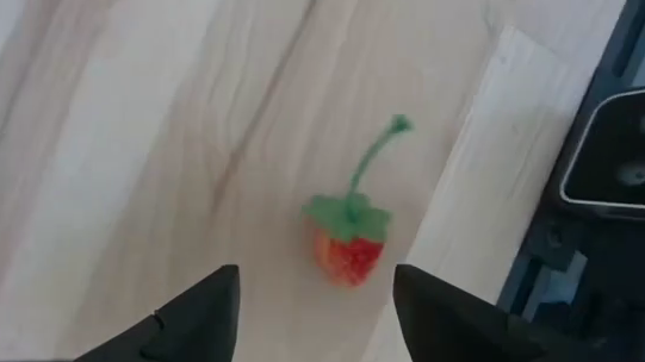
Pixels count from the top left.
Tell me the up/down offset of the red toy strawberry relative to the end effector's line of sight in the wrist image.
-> up: 1.0 cm
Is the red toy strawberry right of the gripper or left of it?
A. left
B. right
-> B
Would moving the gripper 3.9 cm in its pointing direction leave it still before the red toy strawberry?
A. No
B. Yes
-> A
